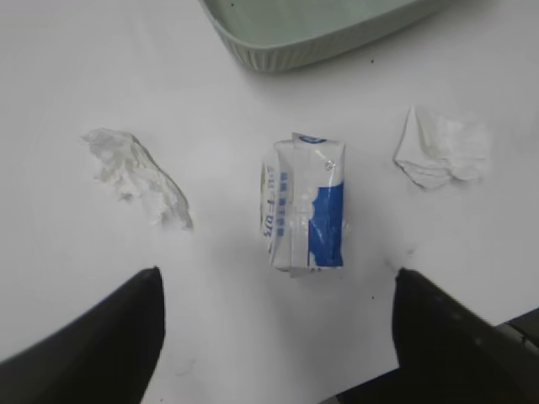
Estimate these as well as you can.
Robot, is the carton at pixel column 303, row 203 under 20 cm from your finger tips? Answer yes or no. yes
